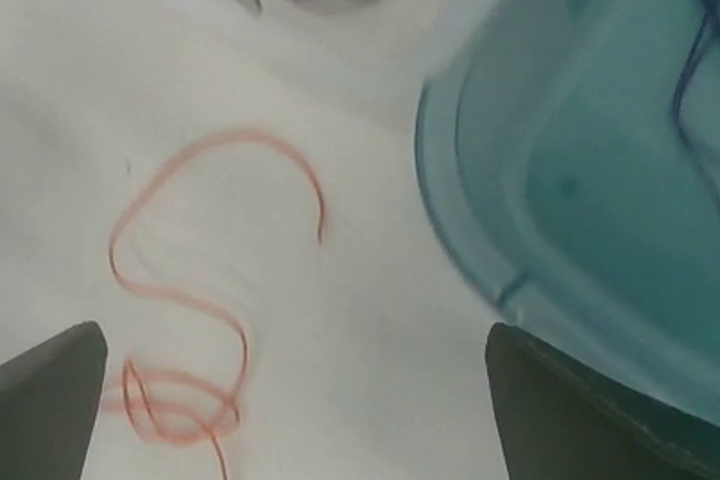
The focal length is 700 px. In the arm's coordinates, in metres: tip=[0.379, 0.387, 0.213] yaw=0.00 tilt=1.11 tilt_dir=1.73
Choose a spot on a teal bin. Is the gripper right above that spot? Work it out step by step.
Teal bin: at (642, 144)
Spot straight below the gripper: (419, 381)
Error right in the image ≈ 0.103 m
Error up in the image ≈ 0.101 m
Image right, in the arm's axes = (cos(yaw), sin(yaw)) = (cos(0.00), sin(0.00)) = (1.000, 0.000)
Image up, in the arm's axes = (-sin(yaw), cos(yaw)) = (0.000, 1.000)
Move = error right * image right + error up * image up = 0.103 * (1.000, 0.000) + 0.101 * (0.000, 1.000) = (0.103, 0.101) m
Target = tip + move = (0.379, 0.387) + (0.103, 0.101) = (0.482, 0.488) m
Length of the move = sqrt(0.103^2 + 0.101^2) = 0.144 m
Lined up (within 0.02 m)? 0.144 >= 0.02, so no
